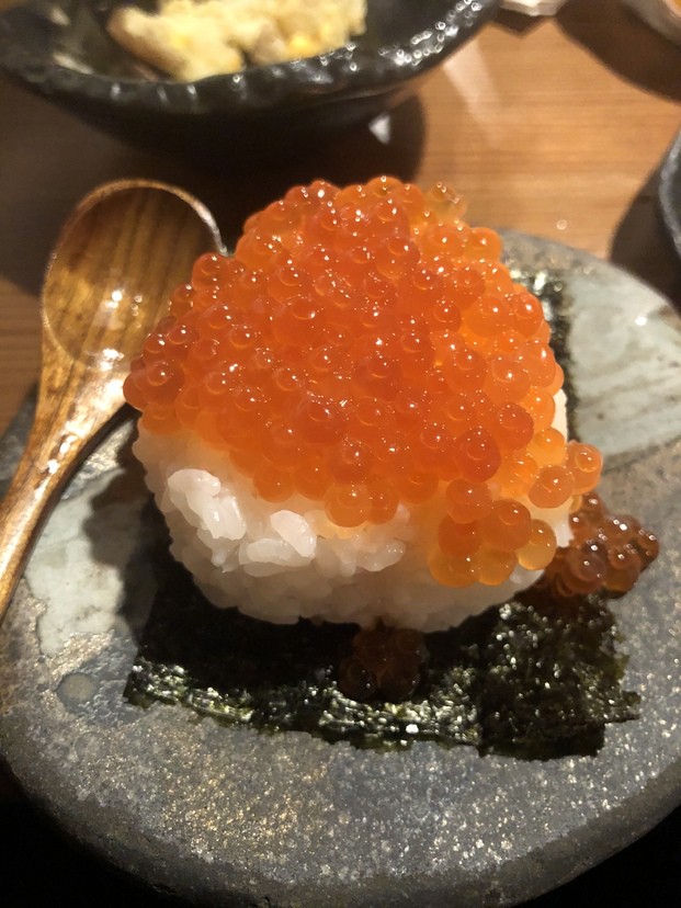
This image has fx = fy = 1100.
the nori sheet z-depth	18.8 cm
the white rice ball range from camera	17.3 cm
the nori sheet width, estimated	8.3 cm
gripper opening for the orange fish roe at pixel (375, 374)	7.2 cm
